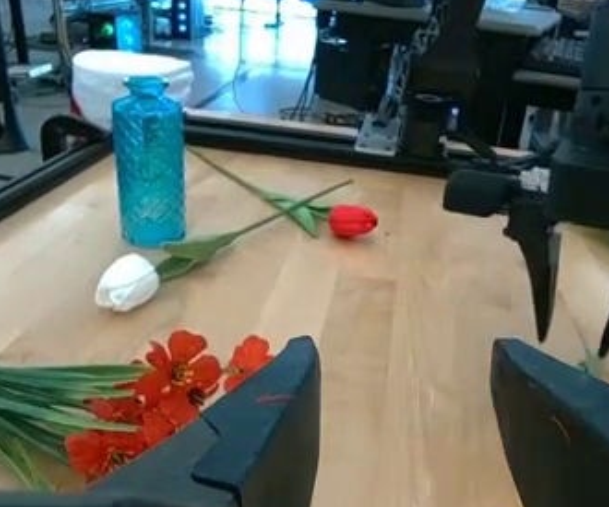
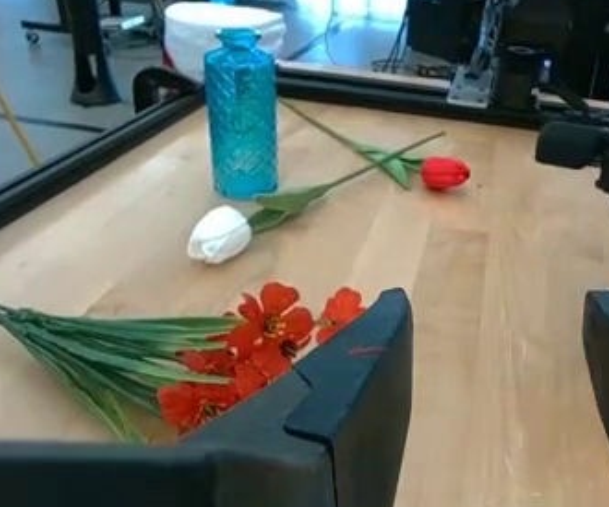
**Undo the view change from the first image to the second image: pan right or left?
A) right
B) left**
A

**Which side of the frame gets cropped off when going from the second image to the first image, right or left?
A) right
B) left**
B

